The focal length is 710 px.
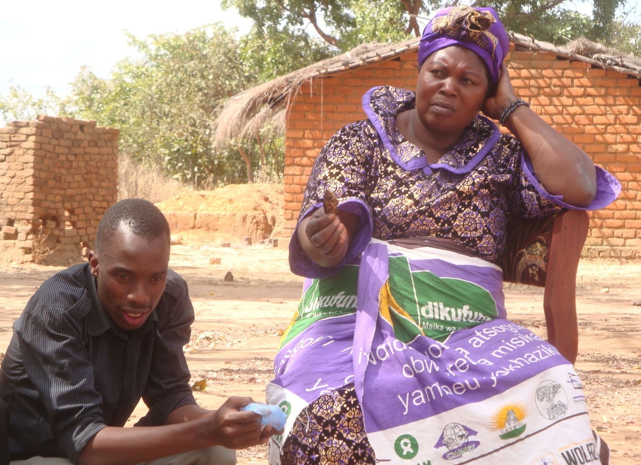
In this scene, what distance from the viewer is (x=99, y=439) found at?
1921mm

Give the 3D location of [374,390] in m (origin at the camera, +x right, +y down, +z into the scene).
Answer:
(0.16, 0.46, 2.09)

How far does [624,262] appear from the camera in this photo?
11500mm

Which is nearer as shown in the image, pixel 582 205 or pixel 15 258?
pixel 582 205

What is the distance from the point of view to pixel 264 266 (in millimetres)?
12109

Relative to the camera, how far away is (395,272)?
2.33 m

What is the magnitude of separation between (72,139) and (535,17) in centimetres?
1222

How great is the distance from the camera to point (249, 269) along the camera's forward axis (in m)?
12.0

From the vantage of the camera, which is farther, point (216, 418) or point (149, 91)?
point (149, 91)

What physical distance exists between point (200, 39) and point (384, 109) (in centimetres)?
2463

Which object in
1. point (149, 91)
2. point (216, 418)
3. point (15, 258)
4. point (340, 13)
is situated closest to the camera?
point (216, 418)

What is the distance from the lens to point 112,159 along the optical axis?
12438mm

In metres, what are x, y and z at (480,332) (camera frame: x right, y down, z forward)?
(0.51, 0.32, 2.28)

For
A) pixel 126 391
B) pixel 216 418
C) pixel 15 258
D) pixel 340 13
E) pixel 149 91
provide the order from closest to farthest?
pixel 216 418, pixel 126 391, pixel 15 258, pixel 340 13, pixel 149 91

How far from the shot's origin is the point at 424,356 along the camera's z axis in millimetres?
2160

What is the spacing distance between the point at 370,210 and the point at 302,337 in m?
0.49

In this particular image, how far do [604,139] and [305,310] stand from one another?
33.8ft

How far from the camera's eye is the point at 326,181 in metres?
2.42

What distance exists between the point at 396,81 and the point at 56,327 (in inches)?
402

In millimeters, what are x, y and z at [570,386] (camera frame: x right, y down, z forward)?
(743, 458, 2119)

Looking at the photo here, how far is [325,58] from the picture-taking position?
20.1 m

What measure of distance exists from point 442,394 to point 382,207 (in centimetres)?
69

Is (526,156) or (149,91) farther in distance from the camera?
(149,91)
